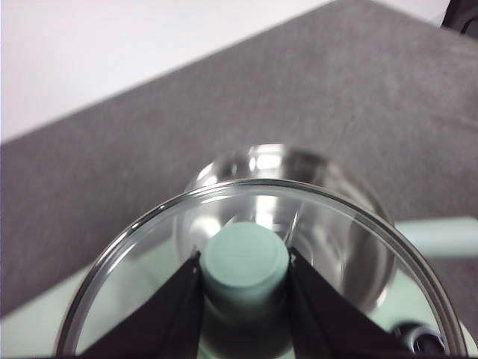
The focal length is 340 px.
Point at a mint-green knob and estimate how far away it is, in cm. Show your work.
Location: (244, 259)
Endpoints: (237, 223), (256, 319)
Apparent size = sqrt((256 - 237)^2 + (319 - 223)^2) = 98 px
Real size: about 3.1 cm
Depth = focal length * real size / apparent size = 340 * 3.1 / 98 = 10.8 cm
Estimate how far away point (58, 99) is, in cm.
49.7
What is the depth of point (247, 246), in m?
0.109
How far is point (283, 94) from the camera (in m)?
0.554
